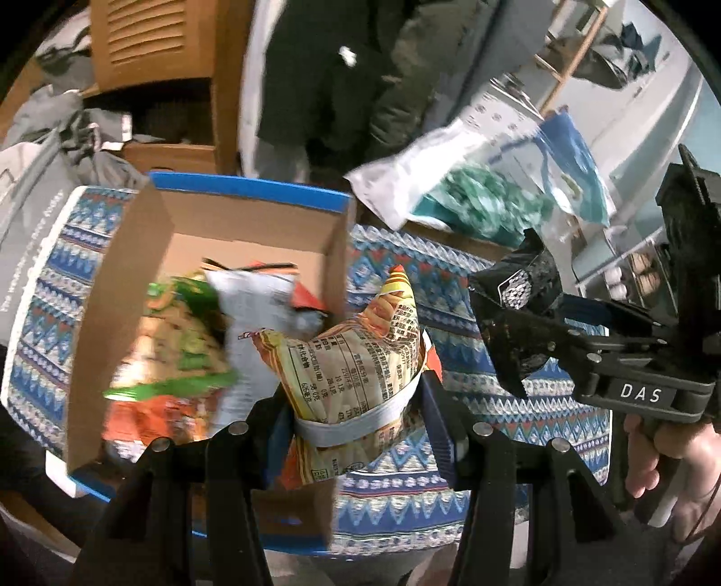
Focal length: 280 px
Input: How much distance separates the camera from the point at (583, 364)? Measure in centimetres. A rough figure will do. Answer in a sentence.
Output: From where the picture was taken, the point at (583, 364) is about 8cm away.
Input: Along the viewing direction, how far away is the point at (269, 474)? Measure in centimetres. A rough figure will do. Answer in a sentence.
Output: The point at (269, 474) is at a depth of 7cm.
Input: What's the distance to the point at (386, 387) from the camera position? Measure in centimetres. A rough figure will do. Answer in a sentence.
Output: The camera's distance to the point at (386, 387) comes out to 10cm.
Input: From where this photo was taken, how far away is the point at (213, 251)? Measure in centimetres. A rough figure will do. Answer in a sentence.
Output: The point at (213, 251) appears at a camera distance of 31cm.
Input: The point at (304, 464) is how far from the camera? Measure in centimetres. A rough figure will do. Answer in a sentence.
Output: The camera is separated from the point at (304, 464) by 9cm.
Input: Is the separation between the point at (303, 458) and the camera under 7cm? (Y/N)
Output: N
